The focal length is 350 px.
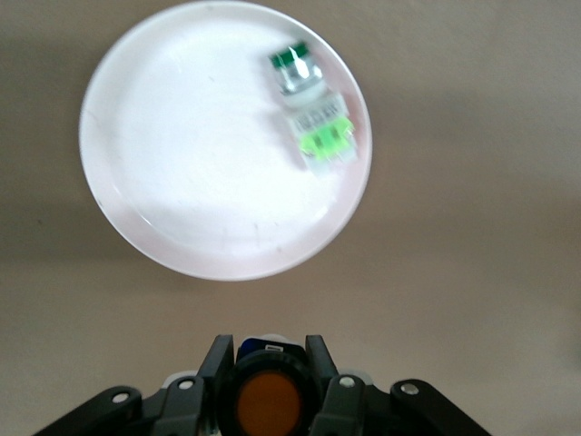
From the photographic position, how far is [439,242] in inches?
12.64

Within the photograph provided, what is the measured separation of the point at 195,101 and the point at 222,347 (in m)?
0.154

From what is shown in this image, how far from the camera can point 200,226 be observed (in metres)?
0.265

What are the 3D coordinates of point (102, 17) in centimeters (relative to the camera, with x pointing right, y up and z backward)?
(-10.7, 11.4, -19.5)

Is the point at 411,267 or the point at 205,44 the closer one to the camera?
the point at 205,44

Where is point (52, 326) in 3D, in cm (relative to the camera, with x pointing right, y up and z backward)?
(-19.5, -8.4, -28.1)

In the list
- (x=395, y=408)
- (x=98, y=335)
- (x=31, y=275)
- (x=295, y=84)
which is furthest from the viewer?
(x=98, y=335)

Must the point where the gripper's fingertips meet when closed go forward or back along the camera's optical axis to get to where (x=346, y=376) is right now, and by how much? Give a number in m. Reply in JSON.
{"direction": "back", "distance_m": 0.045}

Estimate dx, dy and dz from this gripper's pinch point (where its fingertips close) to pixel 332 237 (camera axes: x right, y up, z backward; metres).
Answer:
(0.041, 0.050, -0.109)

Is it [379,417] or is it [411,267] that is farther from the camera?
[411,267]

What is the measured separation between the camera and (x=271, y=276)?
30.1 centimetres

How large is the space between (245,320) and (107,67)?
0.222 meters

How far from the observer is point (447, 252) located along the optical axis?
0.328 meters

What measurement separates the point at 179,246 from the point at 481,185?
25.5 centimetres

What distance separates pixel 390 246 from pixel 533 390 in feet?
1.165

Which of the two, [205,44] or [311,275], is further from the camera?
[311,275]

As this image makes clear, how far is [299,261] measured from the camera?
27.8 cm

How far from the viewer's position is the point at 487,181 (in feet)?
0.981

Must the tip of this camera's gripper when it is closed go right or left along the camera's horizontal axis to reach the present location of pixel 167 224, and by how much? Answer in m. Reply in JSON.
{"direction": "left", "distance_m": 0.082}

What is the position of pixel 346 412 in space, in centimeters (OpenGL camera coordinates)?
(1.4, -5.2, -9.5)

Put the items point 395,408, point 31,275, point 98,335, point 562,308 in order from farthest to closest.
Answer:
1. point 562,308
2. point 98,335
3. point 31,275
4. point 395,408

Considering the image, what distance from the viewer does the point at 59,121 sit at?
0.705 feet

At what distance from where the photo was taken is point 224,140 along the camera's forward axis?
0.239 meters

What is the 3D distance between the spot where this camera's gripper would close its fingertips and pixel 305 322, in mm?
174

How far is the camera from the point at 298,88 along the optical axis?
208 mm

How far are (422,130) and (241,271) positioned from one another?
6.95 inches

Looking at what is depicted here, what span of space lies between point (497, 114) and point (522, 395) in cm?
40.9
